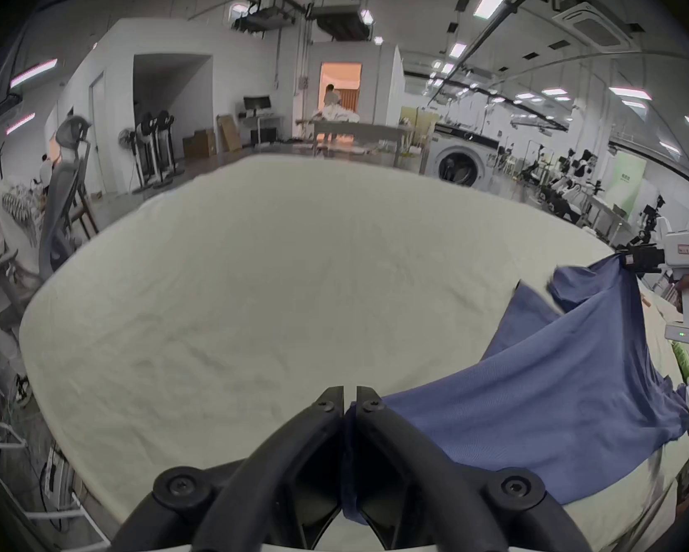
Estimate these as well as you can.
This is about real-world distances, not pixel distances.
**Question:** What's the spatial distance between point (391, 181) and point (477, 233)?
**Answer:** Estimated: 37.9 centimetres.

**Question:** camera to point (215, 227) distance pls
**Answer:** Roughly 41.7 centimetres from the viewpoint.

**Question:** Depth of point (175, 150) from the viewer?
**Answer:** Roughly 437.7 centimetres from the viewpoint.

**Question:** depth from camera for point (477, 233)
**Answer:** Point (477, 233) sits about 50.2 centimetres away.

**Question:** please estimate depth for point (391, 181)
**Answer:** I'd estimate 76.5 centimetres.

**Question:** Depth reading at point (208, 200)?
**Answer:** 53.1 centimetres or so.

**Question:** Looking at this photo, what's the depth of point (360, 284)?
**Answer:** About 32.0 centimetres from the camera.

